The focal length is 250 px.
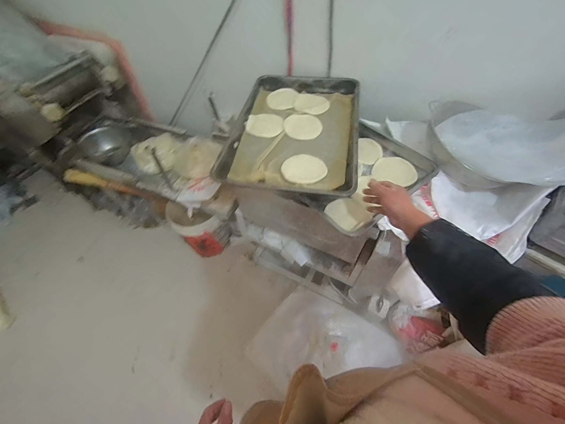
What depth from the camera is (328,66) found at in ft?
2.964

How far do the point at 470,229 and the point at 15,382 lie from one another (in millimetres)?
1834

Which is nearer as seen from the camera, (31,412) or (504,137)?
(504,137)

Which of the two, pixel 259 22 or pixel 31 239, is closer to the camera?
pixel 259 22

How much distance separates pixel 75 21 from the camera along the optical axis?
1060 millimetres

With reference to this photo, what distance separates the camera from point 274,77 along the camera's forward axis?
0.956 metres

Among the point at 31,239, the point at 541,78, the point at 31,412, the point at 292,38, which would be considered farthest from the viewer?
the point at 31,239

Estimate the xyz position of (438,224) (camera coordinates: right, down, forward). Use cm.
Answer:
(25.6, 2.0, 41.7)

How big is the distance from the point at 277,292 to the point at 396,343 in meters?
0.589

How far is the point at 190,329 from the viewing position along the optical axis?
4.395 feet

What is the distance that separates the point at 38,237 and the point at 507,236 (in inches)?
85.30

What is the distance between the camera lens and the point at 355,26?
82.0 cm

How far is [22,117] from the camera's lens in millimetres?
974

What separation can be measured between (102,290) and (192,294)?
59.0 centimetres

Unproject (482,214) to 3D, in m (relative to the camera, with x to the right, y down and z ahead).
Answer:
(0.526, 0.006, 0.667)

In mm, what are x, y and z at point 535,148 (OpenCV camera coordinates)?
(652, -163, 656)

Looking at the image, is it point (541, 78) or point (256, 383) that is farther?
point (256, 383)

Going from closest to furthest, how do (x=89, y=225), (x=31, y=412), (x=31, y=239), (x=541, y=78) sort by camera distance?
1. (x=541, y=78)
2. (x=31, y=412)
3. (x=31, y=239)
4. (x=89, y=225)

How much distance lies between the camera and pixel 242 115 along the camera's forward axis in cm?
85.9

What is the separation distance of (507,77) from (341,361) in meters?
1.187

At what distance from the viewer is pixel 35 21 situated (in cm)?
100.7

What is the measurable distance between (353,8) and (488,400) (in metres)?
0.959

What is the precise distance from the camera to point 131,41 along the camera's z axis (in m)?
1.146
